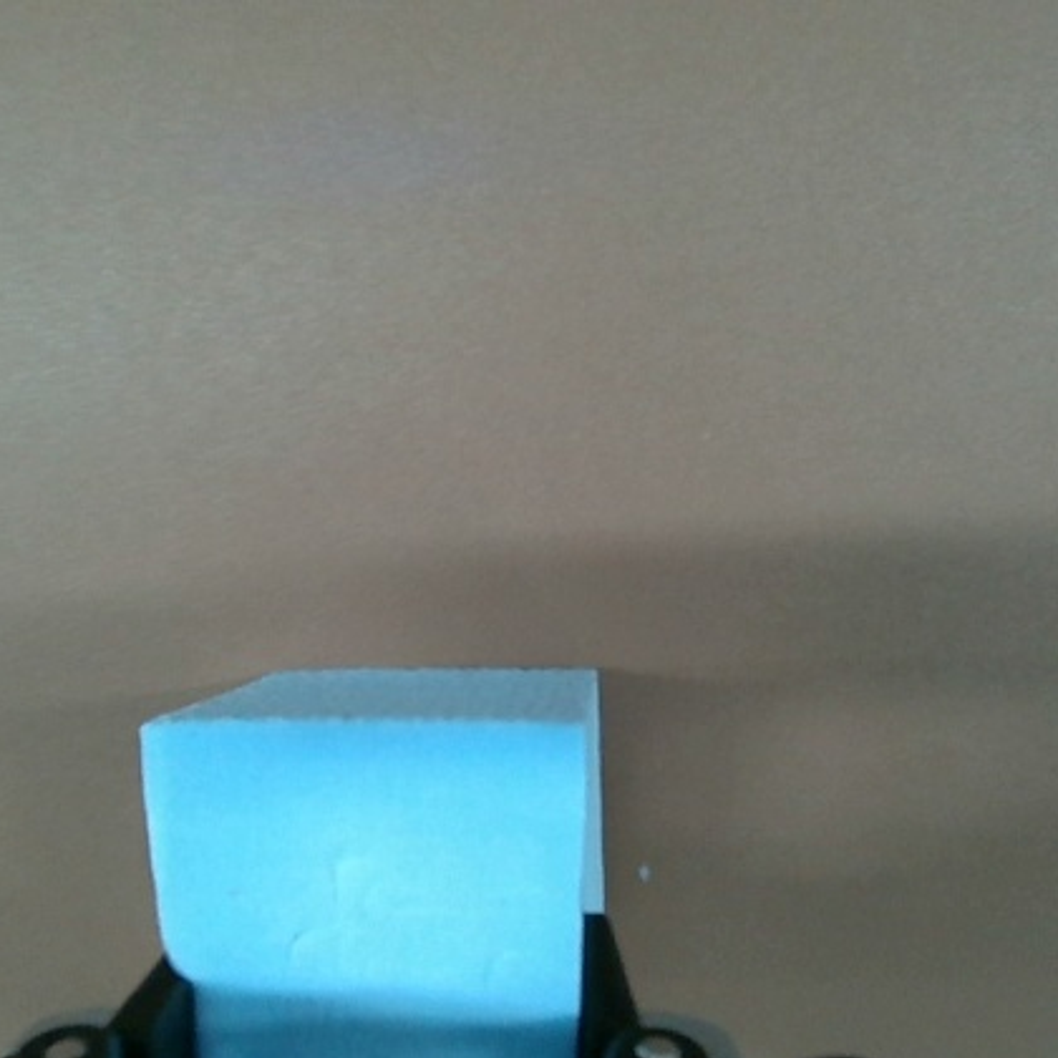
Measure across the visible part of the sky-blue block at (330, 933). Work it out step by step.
Real size ≈ 5.5 cm
Endpoints: (162, 933), (580, 933)
Apparent size = 580 − 162 = 418 px
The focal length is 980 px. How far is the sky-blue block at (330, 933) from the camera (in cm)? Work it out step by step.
Depth = focal length × real size / apparent size = 980 × 5.5 / 418 = 12.9 cm
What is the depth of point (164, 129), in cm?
16.9
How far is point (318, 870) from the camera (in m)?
0.125
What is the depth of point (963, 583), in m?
0.174
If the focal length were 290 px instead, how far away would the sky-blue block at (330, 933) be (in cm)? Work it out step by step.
Depth = focal length × real size / apparent size = 290 × 5.5 / 418 = 3.8 cm
